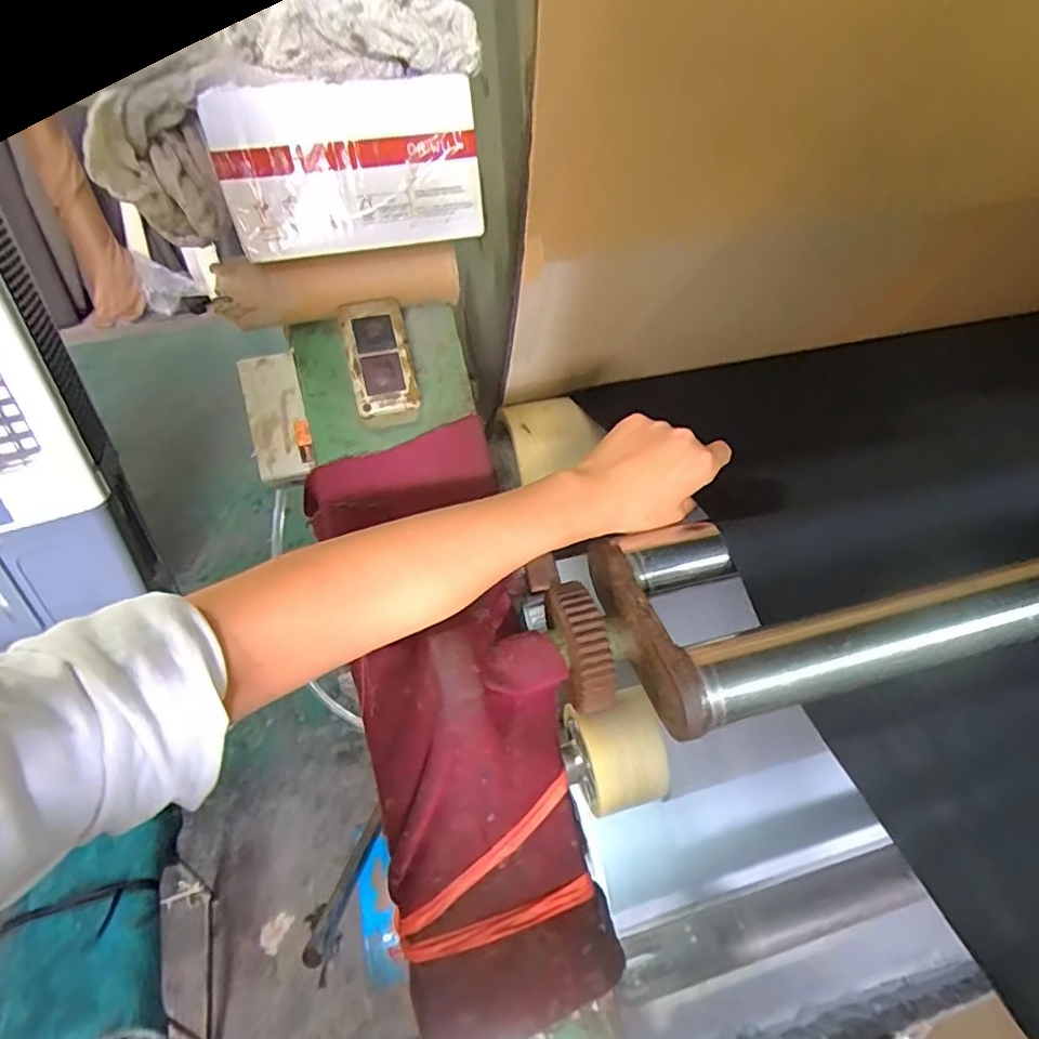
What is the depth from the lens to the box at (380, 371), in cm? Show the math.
Edges: (368, 303), (392, 425)
True span parallel to the image plane: about 8.3 cm
Apparent span = sqrt((392 - 368)^2 + (425 - 303)^2) = 124 px
Focal length: about 600 px
Depth = focal length * true span / apparent span = 600 * 8.3 / 124 = 40.2 cm
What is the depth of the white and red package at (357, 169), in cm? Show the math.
Edges: (216, 176), (476, 147)
True span parallel to the image plane: about 15.7 cm
Apparent span = sqrt((476 - 216)^2 + (176 - 147)^2) = 262 px
Depth = focal length * true span / apparent span = 600 * 15.7 / 262 = 36.0 cm
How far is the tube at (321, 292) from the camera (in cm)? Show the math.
Edges: (216, 295), (458, 279)
True span parallel to the image plane: about 16.3 cm
Apparent span = sqrt((458 - 216)^2 + (295 - 279)^2) = 243 px
Depth = focal length * true span / apparent span = 600 * 16.3 / 243 = 40.2 cm
